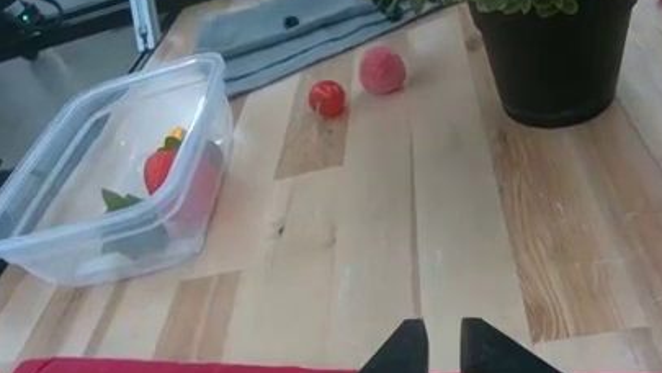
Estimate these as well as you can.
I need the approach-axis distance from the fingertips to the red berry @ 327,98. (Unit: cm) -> 27.8
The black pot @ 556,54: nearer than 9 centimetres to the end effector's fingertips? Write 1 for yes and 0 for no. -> 0
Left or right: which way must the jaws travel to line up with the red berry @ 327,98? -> left
